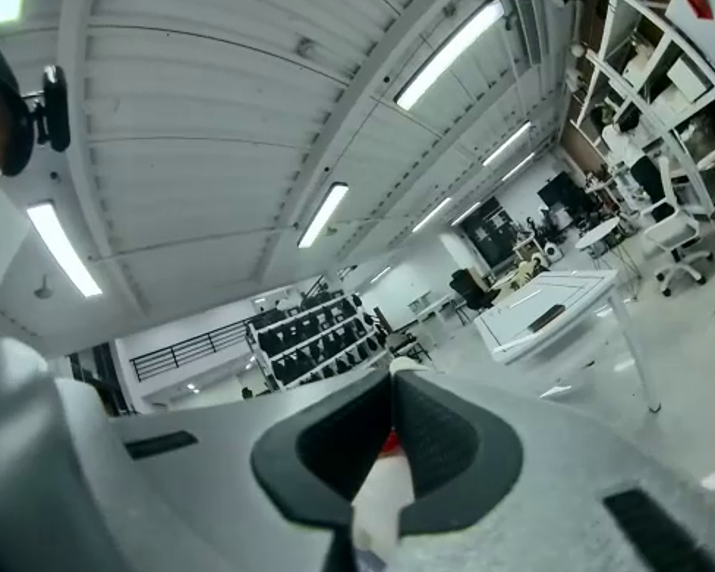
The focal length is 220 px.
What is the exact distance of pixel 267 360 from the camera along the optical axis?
3.020 m

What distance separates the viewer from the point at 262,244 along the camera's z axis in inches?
126.44

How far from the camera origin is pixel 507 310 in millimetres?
1138

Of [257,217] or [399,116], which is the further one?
[257,217]

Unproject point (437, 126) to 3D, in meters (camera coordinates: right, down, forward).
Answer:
(1.089, -2.268, 2.516)

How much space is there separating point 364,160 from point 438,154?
4.335 ft

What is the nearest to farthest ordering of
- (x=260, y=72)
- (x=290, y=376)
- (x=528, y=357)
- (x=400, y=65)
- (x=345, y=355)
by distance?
1. (x=528, y=357)
2. (x=260, y=72)
3. (x=400, y=65)
4. (x=290, y=376)
5. (x=345, y=355)

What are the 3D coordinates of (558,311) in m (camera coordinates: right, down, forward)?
(0.782, 0.126, 0.657)

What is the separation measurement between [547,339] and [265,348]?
10.613 ft

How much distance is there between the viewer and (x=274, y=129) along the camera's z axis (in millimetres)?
1627

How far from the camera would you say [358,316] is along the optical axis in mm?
4266

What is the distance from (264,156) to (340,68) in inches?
41.25

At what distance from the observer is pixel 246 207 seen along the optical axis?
2.355m

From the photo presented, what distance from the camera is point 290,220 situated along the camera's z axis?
2697mm

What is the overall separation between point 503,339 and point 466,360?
2.368 m

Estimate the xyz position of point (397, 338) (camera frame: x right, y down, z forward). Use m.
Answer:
(0.764, 1.021, 4.204)

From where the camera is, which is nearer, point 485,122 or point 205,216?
point 205,216

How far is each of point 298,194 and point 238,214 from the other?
749 mm

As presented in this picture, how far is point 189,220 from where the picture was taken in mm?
2031

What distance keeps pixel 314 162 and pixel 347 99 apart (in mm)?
716

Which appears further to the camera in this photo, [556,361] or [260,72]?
[260,72]

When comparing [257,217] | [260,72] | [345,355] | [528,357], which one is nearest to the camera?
[528,357]

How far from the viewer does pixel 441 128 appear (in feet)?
8.483
